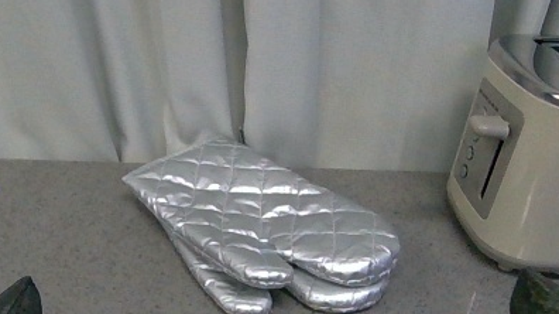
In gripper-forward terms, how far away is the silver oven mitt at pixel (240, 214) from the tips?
38.4 cm or so.
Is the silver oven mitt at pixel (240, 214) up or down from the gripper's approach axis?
It's down in the gripper's frame.
